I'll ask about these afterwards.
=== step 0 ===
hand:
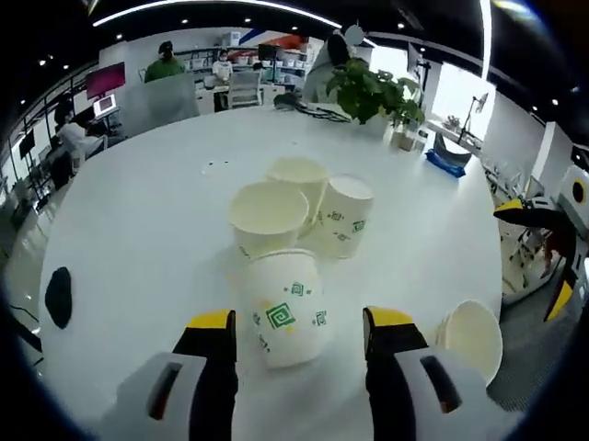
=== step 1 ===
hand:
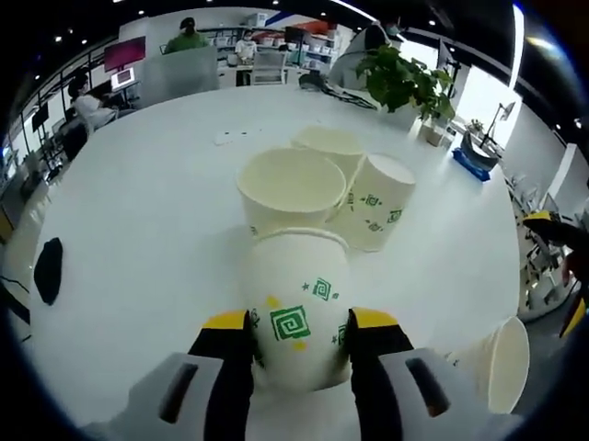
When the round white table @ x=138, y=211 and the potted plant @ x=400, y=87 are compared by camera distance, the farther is the potted plant.
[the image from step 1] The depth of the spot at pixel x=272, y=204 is 10.6 cm.
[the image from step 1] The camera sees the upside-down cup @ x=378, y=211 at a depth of 16.2 cm.
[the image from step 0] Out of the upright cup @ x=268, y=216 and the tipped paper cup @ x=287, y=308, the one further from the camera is the upright cup.
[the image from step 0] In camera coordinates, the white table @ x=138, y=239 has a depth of 21.0 cm.
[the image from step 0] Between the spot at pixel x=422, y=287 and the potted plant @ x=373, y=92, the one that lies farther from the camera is the potted plant @ x=373, y=92.
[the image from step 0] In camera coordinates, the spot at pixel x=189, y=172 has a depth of 34.7 cm.
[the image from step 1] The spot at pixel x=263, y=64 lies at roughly 195.3 cm from the camera.
